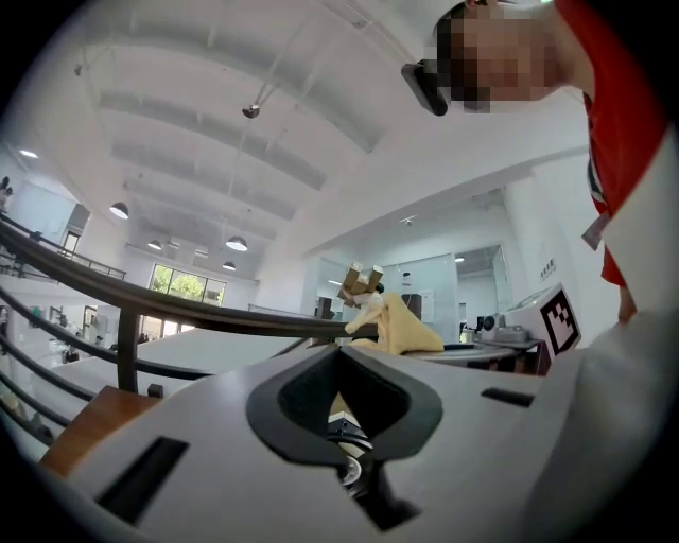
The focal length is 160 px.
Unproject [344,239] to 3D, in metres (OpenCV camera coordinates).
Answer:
(0.128, -0.490, 2.633)

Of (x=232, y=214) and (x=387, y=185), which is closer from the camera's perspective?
(x=387, y=185)

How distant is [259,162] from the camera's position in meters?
2.783

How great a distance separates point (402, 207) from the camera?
1674 mm

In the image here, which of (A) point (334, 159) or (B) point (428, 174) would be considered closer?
(B) point (428, 174)

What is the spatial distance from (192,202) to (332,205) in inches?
166.48

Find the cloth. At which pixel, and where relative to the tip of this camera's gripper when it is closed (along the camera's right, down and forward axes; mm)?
(402, 326), offset (54, 1, 30)

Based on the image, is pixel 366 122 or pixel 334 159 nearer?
pixel 366 122

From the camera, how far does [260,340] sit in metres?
1.850

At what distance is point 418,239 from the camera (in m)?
3.396

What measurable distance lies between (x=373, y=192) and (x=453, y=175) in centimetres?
107.9

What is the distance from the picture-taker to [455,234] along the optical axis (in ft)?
9.222

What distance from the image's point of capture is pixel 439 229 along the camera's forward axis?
3062 mm

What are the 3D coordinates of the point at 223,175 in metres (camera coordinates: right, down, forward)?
(-2.668, -2.199, 3.005)

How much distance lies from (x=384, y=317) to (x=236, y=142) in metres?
3.766

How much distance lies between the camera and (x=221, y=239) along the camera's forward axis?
17.421ft

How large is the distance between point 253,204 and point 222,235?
2388 mm

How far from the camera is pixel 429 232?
3227 mm
